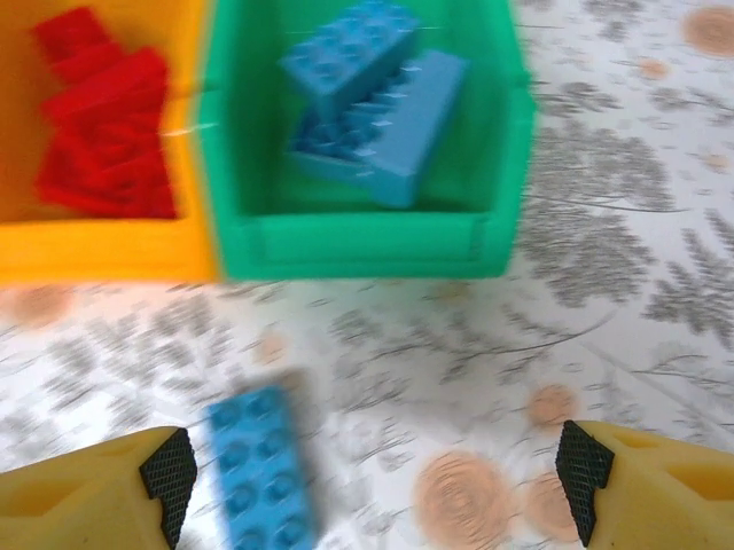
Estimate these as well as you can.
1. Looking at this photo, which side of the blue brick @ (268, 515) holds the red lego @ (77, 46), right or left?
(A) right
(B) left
B
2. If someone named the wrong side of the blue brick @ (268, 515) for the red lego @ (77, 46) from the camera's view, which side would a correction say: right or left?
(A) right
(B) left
B
